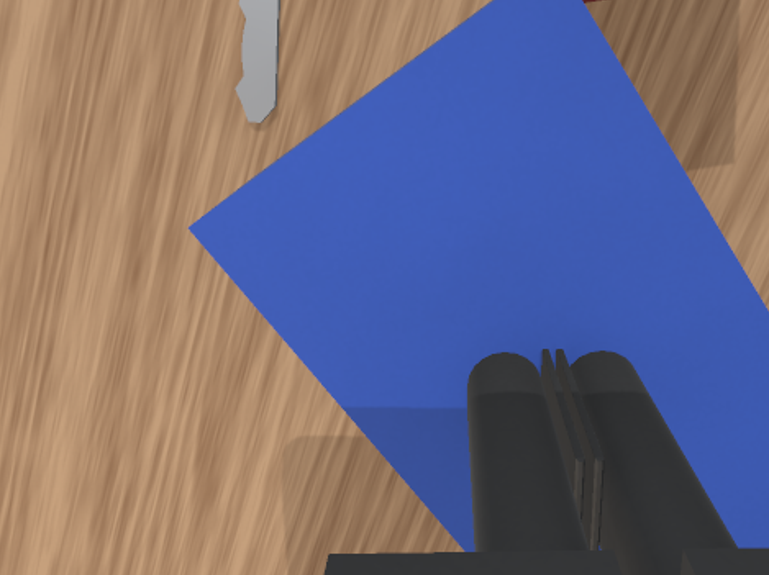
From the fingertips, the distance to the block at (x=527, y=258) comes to 2 cm.
